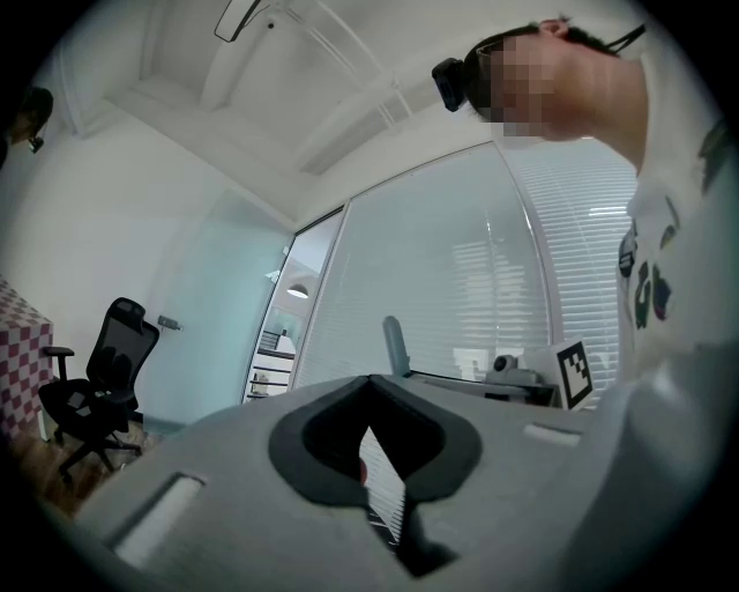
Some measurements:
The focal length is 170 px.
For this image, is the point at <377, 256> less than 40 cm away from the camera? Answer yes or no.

No.

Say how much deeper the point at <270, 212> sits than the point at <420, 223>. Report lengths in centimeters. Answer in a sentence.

The point at <270, 212> is 93 cm farther back.

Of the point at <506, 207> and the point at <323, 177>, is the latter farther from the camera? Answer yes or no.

Yes.

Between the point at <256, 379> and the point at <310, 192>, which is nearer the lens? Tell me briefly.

The point at <256, 379>, by the look of it.

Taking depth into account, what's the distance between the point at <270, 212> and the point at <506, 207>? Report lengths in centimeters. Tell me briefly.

Around 214 cm.

